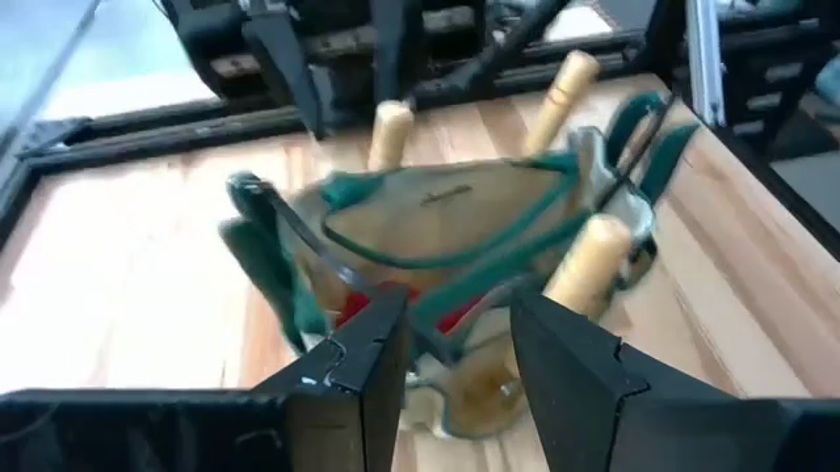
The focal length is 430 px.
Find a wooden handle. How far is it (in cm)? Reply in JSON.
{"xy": [395, 117], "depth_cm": 20.9}
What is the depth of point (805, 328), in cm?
30.9
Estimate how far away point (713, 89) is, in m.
0.449
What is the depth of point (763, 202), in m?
0.383
